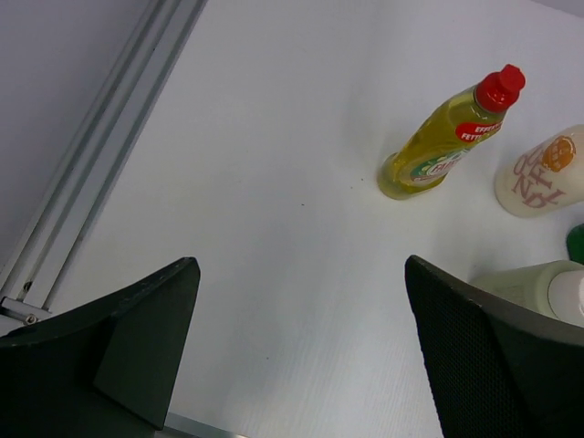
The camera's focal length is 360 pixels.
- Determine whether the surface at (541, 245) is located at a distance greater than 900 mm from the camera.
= no
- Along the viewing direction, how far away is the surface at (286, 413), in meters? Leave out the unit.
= 0.373
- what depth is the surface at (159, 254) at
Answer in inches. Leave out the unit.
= 15.8
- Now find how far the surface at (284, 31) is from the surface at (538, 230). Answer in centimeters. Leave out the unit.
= 43.0
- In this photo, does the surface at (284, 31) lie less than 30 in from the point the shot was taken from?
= yes
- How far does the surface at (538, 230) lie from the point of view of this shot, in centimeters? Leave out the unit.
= 45.2
